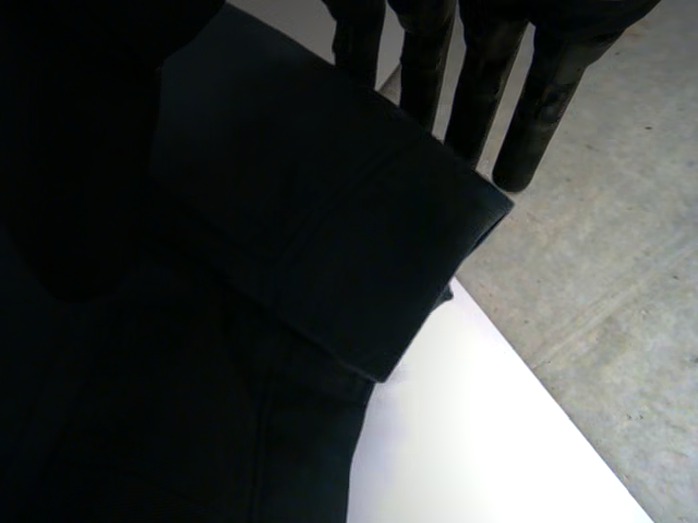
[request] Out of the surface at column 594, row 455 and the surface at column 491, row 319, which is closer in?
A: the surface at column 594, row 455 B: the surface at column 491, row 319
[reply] A: the surface at column 594, row 455
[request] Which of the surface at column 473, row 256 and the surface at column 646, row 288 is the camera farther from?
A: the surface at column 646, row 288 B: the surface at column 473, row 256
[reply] B: the surface at column 473, row 256
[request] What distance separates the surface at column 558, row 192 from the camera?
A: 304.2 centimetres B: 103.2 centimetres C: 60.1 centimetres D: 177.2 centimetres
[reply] C: 60.1 centimetres
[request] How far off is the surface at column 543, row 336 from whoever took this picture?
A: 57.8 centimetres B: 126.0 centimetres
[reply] A: 57.8 centimetres
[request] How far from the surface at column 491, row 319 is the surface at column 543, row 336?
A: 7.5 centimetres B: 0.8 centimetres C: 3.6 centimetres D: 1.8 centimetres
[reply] A: 7.5 centimetres
